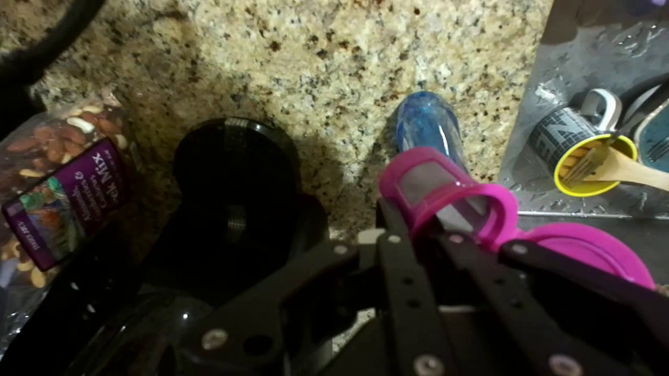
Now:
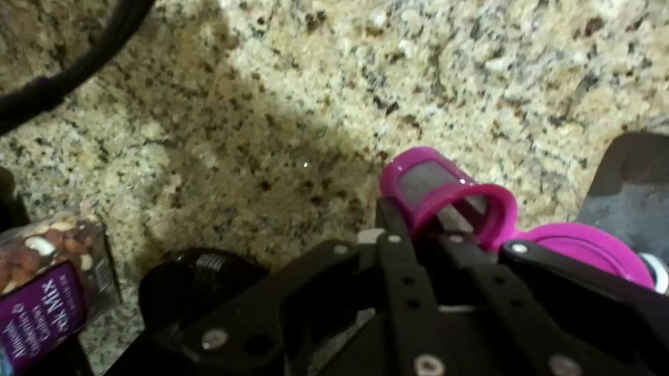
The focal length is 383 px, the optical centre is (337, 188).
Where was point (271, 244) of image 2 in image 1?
[285, 104]
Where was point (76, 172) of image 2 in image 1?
[91, 59]
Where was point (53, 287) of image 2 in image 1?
[101, 160]
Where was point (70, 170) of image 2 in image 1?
[85, 58]
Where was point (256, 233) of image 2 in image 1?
[271, 95]
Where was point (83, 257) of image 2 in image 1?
[118, 136]
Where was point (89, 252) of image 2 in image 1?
[122, 132]
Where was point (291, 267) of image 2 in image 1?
on the gripper
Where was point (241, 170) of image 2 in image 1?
[251, 33]
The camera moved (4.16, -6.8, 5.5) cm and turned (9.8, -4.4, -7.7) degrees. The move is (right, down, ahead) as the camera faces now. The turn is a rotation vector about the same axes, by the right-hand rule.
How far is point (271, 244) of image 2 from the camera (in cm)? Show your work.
Same point in image 1: (285, 104)
Lens distortion: small
With the camera's turn undone = (285, 104) rotated by (-9.8, 4.4, 7.7) degrees = (323, 167)
Disparity in y = 167 - 244 = -77 px
Pixels from centre = 167 - 188 = -21 px
Depth = (focal length × move down - pixels from centre × move ahead) / disparity = (383 × (-6.8) - (-21) × 5.5) / (-77) = (-2604.4 - (-115.5)) / (-77) = -2488.9 / (-77) = 32.3 cm
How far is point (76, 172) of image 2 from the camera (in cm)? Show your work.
Same point in image 1: (91, 59)
Lens distortion: small
With the camera's turn undone = (91, 59) rotated by (-9.8, 4.4, 7.7) degrees = (154, 106)
Disparity in x = 154 - 76 = 78 px
Pixels from centre = 154 - 337 = -183 px
Depth = (focal length × move right - pixels from centre × move ahead) / disparity = (383 × 4.16 - (-183) × 5.5) / 78 = (1593.28 - (-1006.5)) / 78 = 2599.78 / 78 = 33.3 cm
